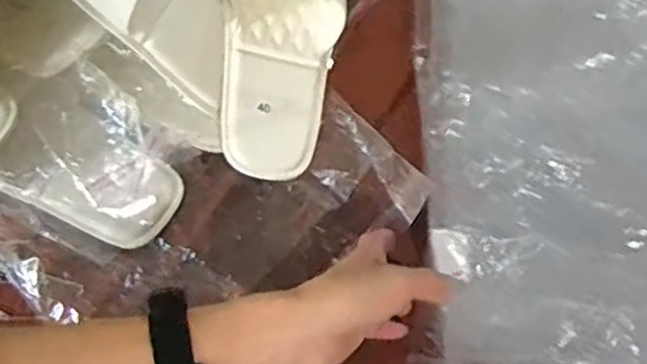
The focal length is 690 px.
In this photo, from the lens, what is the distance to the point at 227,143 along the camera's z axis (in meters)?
0.53

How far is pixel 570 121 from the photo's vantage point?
55.0cm

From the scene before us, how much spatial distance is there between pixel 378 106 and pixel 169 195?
0.19 meters

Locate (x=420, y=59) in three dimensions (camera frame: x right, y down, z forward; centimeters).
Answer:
(7.6, -9.8, 57.7)

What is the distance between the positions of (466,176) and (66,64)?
31.3 centimetres

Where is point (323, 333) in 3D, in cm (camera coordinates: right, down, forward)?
(-0.1, 8.6, 38.2)

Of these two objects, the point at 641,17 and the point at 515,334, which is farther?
the point at 641,17

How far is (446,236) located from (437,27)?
17.3 centimetres

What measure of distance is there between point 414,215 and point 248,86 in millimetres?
161

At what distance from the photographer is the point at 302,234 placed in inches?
20.59

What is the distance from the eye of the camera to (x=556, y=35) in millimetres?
567

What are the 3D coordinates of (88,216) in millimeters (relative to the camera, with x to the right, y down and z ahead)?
(-179, 26, 505)

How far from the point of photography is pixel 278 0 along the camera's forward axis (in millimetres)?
552

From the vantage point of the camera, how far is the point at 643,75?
1.829ft

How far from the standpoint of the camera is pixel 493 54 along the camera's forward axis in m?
0.56

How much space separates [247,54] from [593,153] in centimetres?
27.2

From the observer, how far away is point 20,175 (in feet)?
1.56

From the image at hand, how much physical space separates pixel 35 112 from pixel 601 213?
424 mm

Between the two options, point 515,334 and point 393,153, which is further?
point 393,153

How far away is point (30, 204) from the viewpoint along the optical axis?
0.48 metres
